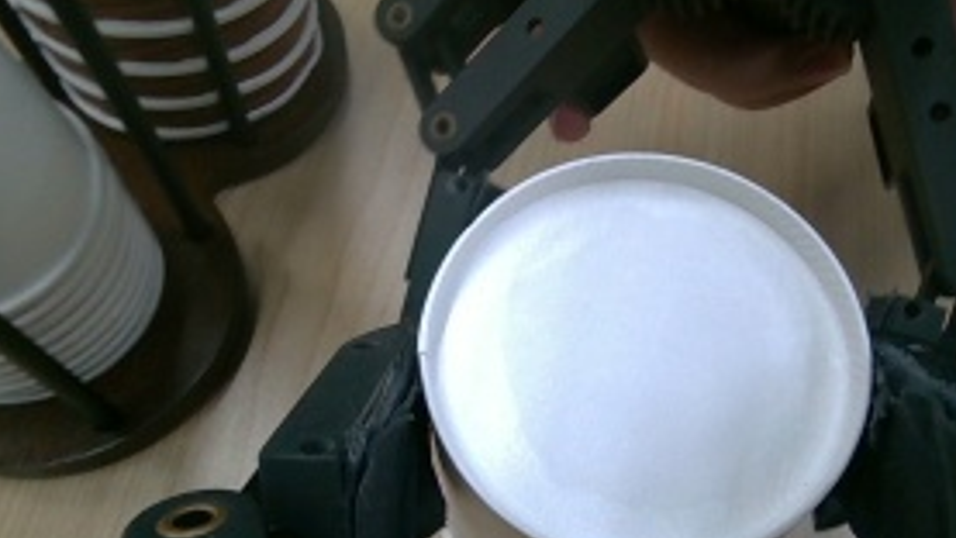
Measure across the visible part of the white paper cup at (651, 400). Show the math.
Physical size ≈ 5.0 cm
Edge pixels: (438, 432), (868, 368)
Size in pixels = sqrt((868 - 438)^2 + (432 - 368)^2) = 435 px
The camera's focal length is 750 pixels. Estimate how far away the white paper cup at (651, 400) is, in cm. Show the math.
Depth = focal length * physical size / size in pixels = 750 * 5.0 / 435 = 8.6 cm
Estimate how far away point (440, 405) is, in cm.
8.4
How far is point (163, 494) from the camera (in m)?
0.214
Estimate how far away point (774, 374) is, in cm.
8.7
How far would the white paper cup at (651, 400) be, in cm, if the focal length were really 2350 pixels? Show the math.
Depth = focal length * physical size / size in pixels = 2350 * 5.0 / 435 = 27.0 cm
